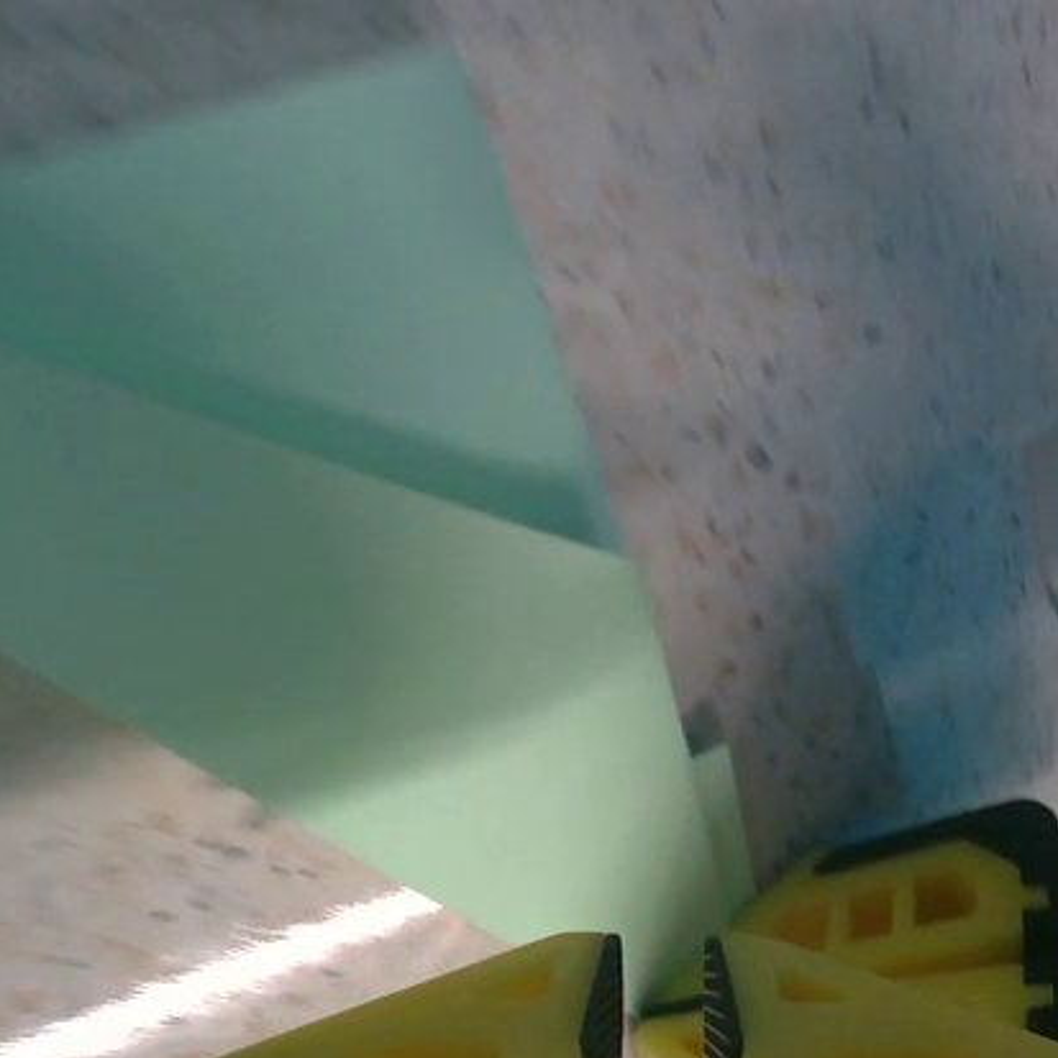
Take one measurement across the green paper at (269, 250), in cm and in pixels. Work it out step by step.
Physical size ≈ 3.8 cm
Edges: (212, 416), (330, 77)
Size in pixels = √((330 - 212)² + (416 - 77)²) = 359 px
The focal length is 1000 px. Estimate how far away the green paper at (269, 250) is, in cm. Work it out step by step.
Depth = focal length · physical size / size in pixels = 1000 · 3.8 / 359 = 10.6 cm
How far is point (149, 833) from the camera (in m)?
0.111
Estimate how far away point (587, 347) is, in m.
0.128
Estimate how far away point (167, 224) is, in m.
0.099
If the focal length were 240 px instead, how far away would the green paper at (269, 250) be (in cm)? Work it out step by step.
Depth = focal length · physical size / size in pixels = 240 · 3.8 / 359 = 2.5 cm
